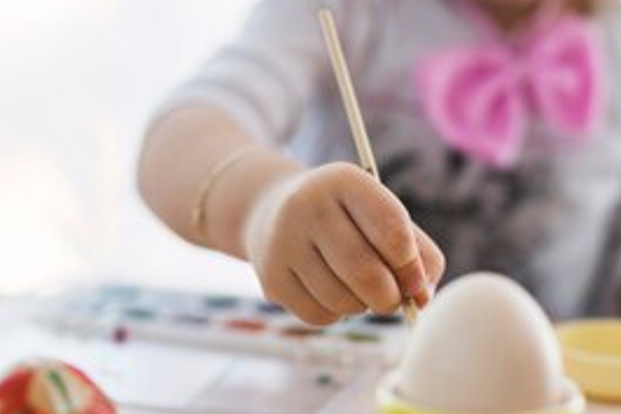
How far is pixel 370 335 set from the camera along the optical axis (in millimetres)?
689

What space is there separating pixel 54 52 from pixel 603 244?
63 centimetres

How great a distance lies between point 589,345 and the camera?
2.16 feet

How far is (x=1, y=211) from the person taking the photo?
4.51ft

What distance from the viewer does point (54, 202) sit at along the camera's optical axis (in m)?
1.35

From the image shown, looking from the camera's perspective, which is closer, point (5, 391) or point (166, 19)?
point (5, 391)

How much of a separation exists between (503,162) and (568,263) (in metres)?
0.10

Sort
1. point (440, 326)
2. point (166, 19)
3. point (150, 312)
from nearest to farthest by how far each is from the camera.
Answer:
1. point (440, 326)
2. point (150, 312)
3. point (166, 19)

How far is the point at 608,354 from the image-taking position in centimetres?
66

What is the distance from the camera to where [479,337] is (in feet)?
1.22

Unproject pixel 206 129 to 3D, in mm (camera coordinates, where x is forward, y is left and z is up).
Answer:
(671, 55, 41)

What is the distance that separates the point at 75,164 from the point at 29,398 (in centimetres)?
99

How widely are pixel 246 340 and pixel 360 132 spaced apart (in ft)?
0.73

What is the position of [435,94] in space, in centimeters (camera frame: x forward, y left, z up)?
(88, -9, 8)

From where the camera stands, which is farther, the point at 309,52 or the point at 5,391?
the point at 309,52

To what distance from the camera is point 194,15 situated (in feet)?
4.27

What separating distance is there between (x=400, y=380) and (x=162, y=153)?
0.31m

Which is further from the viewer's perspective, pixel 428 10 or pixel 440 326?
pixel 428 10

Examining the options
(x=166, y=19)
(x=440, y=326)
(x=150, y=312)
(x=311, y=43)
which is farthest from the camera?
(x=166, y=19)

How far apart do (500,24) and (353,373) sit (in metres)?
0.39

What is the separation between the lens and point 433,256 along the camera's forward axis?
49 cm

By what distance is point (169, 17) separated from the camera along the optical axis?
1301 mm

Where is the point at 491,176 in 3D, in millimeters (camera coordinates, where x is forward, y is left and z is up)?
(902, -128, 21)
